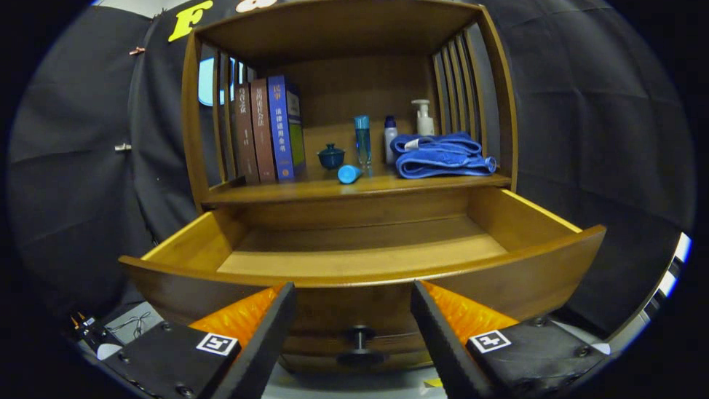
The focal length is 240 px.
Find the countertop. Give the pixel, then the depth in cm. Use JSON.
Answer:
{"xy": [290, 189], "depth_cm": 41.3}

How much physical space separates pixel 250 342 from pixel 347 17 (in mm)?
495

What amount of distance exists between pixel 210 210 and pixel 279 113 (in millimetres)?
280

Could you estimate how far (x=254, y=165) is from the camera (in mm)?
513

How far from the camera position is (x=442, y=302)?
11.2cm

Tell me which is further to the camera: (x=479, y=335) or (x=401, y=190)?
(x=401, y=190)

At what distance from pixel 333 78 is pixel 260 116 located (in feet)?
0.892

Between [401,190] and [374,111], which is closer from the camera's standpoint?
[401,190]

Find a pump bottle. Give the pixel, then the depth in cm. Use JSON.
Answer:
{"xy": [421, 118], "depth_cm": 57.9}

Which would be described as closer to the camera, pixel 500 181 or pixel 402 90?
pixel 500 181

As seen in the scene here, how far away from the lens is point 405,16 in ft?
0.986

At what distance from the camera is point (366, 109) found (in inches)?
25.32

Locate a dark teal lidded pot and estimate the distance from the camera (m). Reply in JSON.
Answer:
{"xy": [331, 156], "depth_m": 0.569}

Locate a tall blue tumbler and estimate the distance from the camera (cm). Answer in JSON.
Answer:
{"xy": [362, 138], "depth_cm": 57.3}

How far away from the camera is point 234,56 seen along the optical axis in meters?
0.394

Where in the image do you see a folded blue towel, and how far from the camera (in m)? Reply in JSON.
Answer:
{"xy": [443, 154], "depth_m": 0.415}

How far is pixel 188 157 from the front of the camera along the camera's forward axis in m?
0.317

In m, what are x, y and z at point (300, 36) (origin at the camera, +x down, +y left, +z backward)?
(-0.382, 0.111, -0.369)

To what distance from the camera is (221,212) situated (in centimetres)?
39.1

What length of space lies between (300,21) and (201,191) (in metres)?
0.388

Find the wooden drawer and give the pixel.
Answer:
(364,261)

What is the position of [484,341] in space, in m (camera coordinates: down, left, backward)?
(0.061, -0.048, -0.063)

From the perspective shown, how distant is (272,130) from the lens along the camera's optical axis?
490 millimetres
